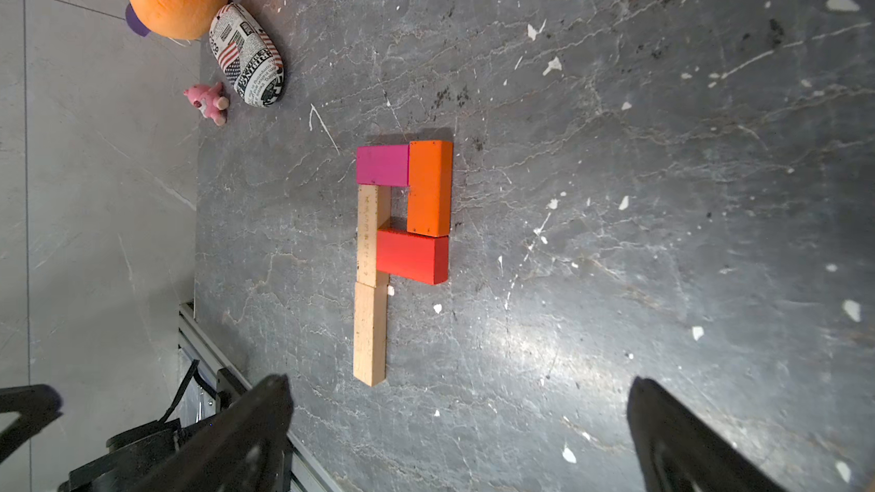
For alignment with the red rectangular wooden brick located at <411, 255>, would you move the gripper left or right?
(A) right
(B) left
(B) left
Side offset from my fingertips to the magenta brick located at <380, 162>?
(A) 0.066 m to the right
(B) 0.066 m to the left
(B) 0.066 m to the left
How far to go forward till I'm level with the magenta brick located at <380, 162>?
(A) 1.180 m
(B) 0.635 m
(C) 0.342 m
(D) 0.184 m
(D) 0.184 m
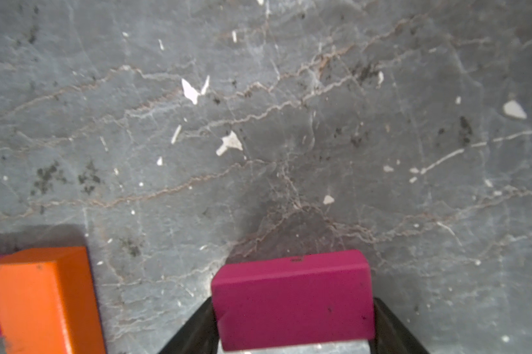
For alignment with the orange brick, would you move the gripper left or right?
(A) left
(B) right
(A) left
